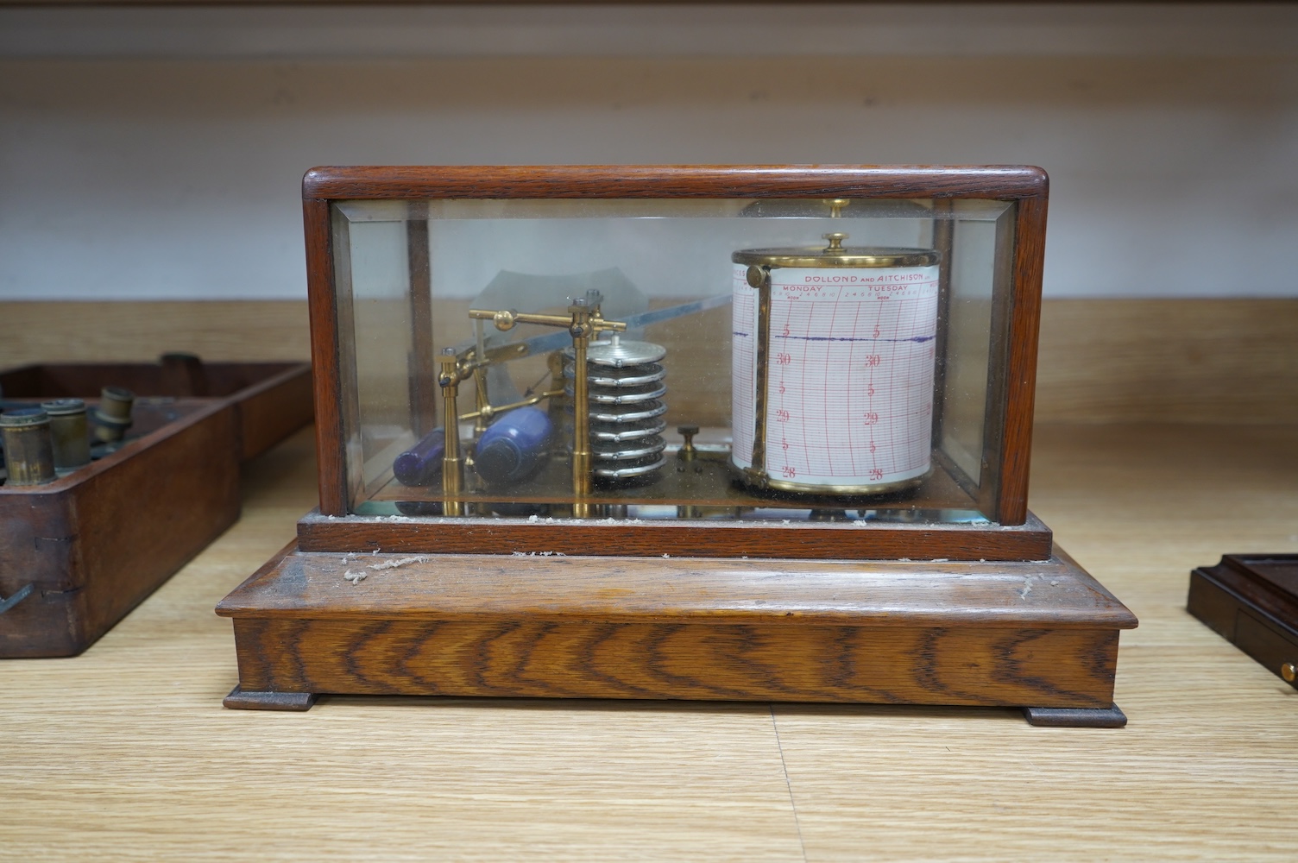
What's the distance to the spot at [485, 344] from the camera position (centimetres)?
67.9

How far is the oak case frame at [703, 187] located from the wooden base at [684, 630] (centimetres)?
18.1

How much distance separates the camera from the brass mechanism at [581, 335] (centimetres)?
66.2

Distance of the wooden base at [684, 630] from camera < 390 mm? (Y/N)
N

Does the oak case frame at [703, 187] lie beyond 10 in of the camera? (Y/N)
Y

